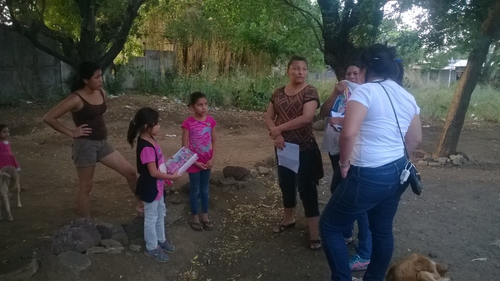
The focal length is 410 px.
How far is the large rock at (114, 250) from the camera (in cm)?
381.6
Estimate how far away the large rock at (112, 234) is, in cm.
398.2
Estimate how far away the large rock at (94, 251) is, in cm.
374.4
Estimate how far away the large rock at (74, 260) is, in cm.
353.3
